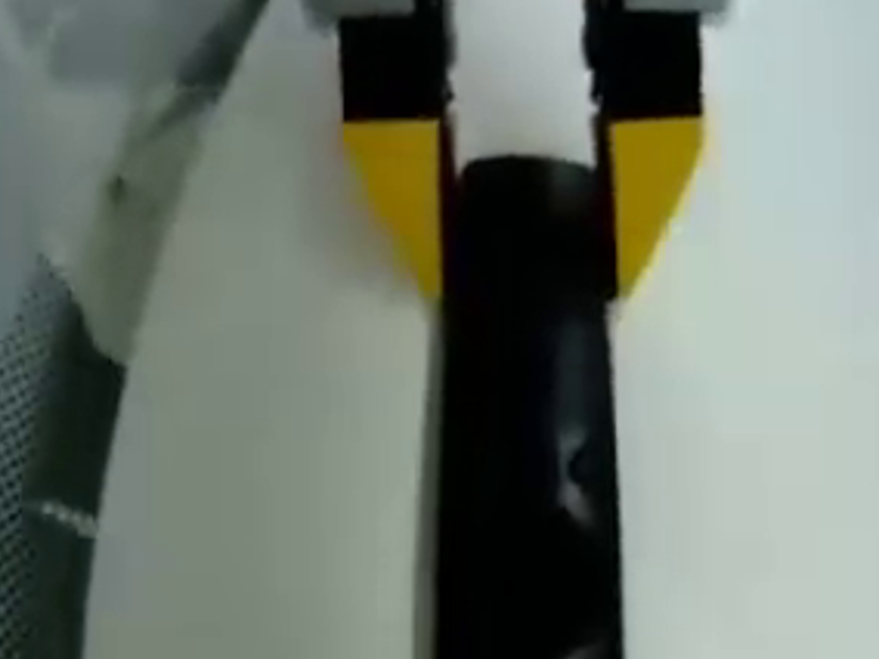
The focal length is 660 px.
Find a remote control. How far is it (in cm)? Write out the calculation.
Pixel: (524, 496)
Endpoints: (441, 479), (617, 479)
Size in pixels = 617 - 441 = 176 px
True size ≈ 3.7 cm
Distance = focal length * true size / size in pixels = 660 * 3.7 / 176 = 13.9 cm
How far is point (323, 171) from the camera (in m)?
0.177
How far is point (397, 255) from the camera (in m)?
0.166
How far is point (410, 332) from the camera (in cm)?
15.8
